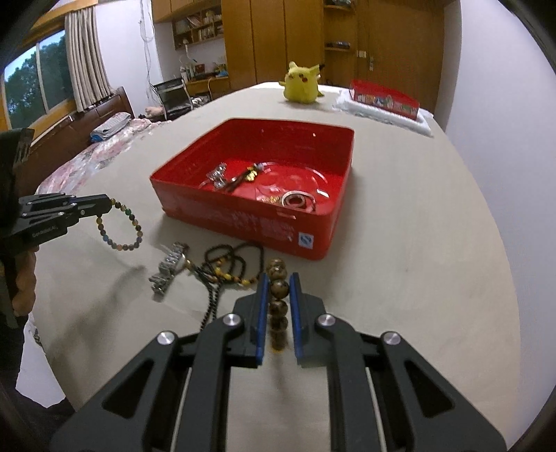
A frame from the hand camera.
Query: Camera distance of the point at 148,158 in inches? Format: JSON
Result: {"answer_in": 17.7}
Query: The point at 181,56 is further than the point at 394,307 by how much in inches? Format: JSON
Result: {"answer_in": 79.4}
Query: 6 inches — is the point at 231,256 closer than that to the camera? Format: JSON
Result: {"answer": false}
Query: distance camera the point at 266,211
Report lengths in inches. Format: JSON
Result: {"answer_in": 8.1}
